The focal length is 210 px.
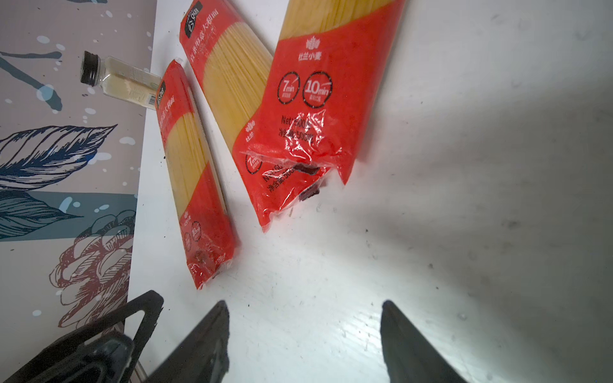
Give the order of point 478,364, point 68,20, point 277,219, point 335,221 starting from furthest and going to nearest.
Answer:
1. point 68,20
2. point 277,219
3. point 335,221
4. point 478,364

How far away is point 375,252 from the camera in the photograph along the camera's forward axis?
0.14 metres

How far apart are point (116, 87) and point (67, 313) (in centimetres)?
43.6

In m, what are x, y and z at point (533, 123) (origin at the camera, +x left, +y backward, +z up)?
(-0.104, -0.098, 0.028)

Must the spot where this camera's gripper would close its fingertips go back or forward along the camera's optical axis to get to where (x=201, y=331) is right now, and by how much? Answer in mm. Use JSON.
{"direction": "back", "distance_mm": 21}

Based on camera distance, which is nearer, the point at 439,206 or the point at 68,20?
the point at 439,206

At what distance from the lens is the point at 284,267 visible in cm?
18.4

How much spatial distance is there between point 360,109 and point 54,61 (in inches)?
23.38

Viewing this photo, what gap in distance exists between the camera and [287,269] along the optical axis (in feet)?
0.60

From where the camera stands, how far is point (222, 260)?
0.21m

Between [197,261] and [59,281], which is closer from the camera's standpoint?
[197,261]

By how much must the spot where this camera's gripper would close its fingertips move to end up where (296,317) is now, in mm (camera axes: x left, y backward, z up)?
(6, -79, -47)

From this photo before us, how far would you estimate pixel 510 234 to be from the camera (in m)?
0.10

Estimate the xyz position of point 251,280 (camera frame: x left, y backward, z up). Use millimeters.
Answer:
(53, -210, -84)

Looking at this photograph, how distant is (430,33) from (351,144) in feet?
0.25

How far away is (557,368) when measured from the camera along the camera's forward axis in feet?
0.29

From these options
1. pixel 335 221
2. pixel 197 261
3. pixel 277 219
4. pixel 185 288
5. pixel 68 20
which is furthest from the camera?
pixel 68 20

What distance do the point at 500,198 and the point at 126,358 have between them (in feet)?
0.70

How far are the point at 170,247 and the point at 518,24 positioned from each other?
0.41 m

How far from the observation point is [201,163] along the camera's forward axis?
249 mm

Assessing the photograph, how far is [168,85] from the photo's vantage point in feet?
1.00

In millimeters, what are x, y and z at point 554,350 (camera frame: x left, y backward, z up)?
(-103, -89, -63)

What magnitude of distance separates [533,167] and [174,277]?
15.34 inches

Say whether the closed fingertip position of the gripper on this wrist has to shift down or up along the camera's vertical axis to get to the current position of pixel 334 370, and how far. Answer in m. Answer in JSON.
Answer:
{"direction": "down", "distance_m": 0.068}

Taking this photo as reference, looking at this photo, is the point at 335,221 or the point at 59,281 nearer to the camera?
the point at 335,221

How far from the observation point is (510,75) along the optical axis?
104 mm

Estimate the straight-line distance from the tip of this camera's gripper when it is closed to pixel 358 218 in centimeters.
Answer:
7.1
